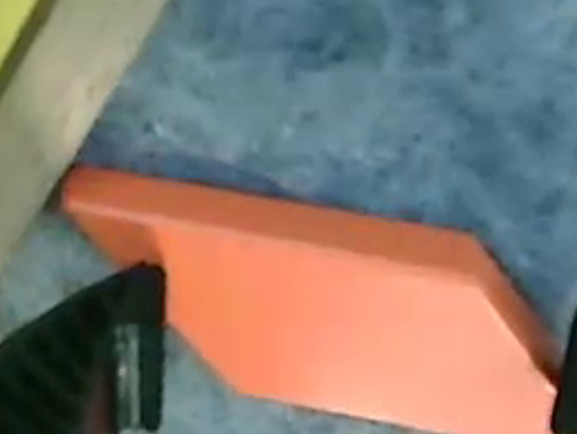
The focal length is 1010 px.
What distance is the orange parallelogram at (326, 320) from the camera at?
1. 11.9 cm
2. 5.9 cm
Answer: 1. 11.9 cm
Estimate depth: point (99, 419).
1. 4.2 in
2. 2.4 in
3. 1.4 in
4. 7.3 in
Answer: 1. 4.2 in
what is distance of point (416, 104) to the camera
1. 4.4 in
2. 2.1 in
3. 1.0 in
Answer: 1. 4.4 in
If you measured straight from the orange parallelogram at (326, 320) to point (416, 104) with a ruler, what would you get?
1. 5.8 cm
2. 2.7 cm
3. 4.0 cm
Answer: 2. 2.7 cm
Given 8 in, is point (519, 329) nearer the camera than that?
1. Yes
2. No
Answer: 1. Yes
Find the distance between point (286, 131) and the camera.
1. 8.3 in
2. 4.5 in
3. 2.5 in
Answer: 2. 4.5 in
